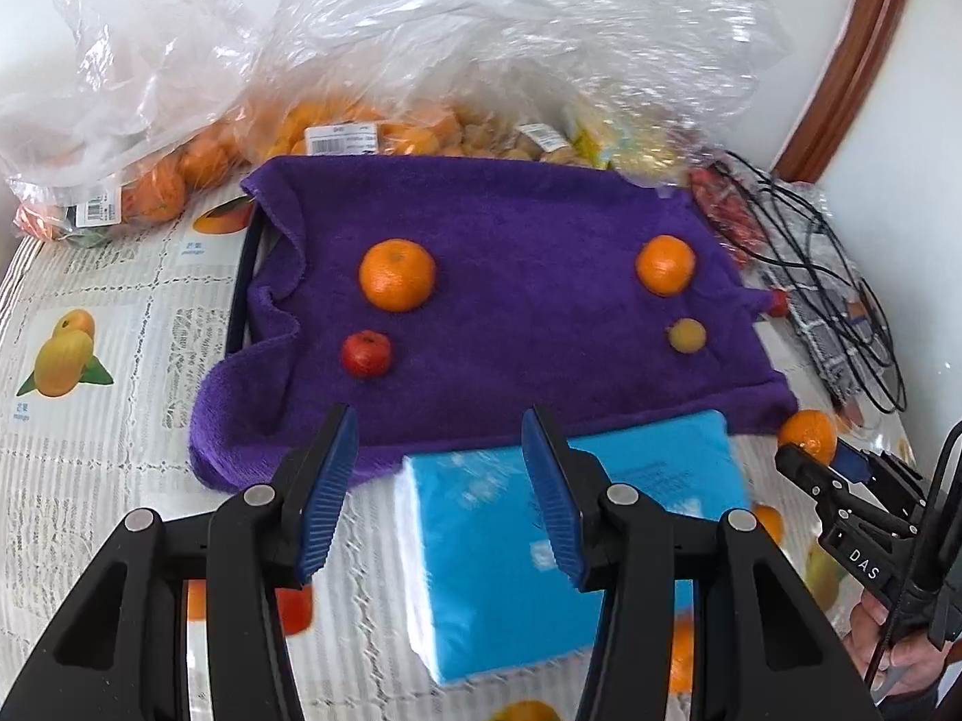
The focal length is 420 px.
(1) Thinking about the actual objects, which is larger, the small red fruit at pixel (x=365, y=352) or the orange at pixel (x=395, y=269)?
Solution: the orange
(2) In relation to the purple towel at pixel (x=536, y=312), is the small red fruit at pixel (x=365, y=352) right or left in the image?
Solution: left
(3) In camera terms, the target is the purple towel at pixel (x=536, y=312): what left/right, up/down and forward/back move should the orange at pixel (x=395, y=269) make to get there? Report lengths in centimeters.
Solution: right by 8.3 cm, down by 2.3 cm and forward by 3.4 cm
